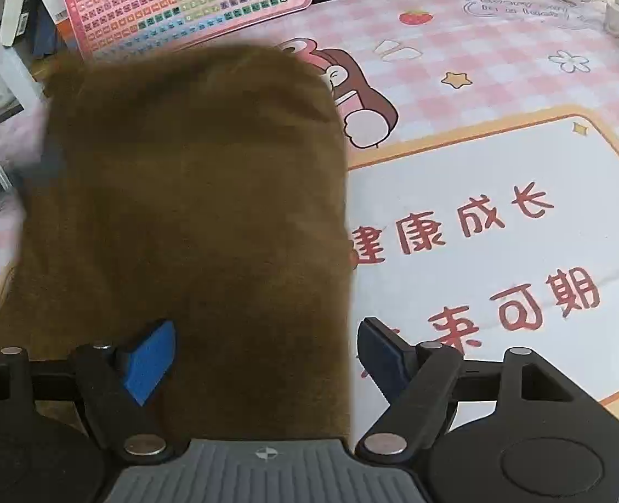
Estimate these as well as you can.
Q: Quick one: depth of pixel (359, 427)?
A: 16.5cm
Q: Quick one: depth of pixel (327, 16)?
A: 41.8cm
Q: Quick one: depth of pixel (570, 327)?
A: 17.0cm
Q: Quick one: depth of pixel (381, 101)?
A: 29.9cm
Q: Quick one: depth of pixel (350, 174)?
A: 26.0cm
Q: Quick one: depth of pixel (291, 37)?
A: 40.3cm
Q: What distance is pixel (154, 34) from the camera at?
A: 43.7cm
